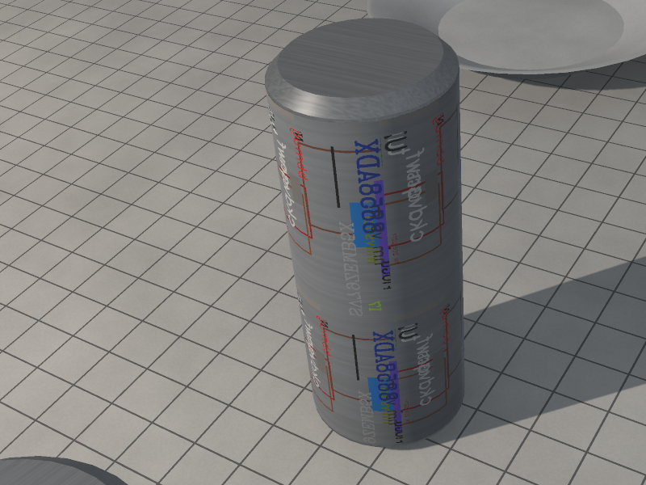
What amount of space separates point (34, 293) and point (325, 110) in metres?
0.212

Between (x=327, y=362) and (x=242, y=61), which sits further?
(x=242, y=61)

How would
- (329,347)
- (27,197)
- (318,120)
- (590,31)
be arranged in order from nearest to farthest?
1. (318,120)
2. (329,347)
3. (27,197)
4. (590,31)

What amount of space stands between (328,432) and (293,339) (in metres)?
0.049

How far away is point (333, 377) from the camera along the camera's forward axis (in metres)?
0.314

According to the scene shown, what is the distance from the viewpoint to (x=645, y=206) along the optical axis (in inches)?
16.48

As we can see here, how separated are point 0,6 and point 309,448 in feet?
1.471

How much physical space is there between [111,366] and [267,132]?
0.168 metres

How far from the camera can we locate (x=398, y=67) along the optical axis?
0.849 feet

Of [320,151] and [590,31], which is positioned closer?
[320,151]

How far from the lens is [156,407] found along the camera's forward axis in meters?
0.356

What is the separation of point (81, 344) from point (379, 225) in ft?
0.548

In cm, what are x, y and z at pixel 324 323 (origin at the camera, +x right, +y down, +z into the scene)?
(0.0, 2.5, 30.0)

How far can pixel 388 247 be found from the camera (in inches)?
10.77

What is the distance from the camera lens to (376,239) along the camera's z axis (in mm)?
272

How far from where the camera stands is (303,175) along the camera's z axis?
0.267 m

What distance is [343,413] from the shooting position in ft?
1.056

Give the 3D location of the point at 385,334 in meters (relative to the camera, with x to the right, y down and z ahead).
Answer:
(0.019, 0.027, 0.294)

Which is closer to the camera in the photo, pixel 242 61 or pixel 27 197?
pixel 27 197

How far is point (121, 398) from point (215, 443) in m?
0.044

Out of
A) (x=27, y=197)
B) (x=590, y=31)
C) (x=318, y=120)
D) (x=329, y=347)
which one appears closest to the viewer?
(x=318, y=120)

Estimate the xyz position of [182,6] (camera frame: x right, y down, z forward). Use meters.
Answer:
(-0.090, -0.150, 0.627)

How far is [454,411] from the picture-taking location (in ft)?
1.084
